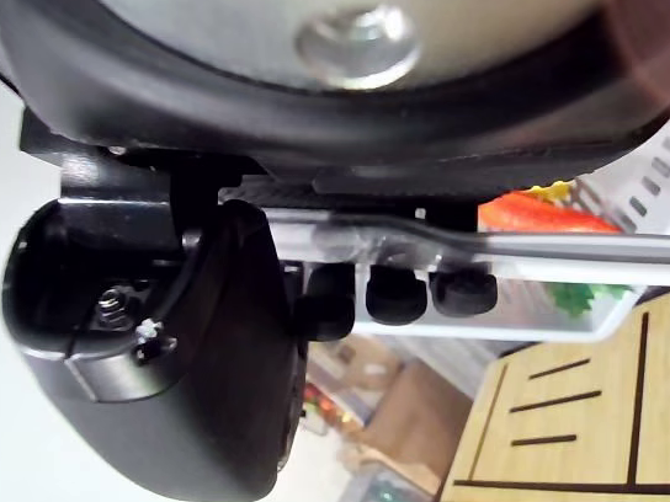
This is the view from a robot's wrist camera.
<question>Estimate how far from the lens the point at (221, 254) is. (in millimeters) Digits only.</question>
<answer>63</answer>
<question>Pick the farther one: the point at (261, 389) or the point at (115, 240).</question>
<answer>point at (261, 389)</answer>
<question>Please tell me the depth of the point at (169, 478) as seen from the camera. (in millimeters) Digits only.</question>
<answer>69</answer>
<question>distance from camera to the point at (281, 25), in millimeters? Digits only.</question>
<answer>41</answer>
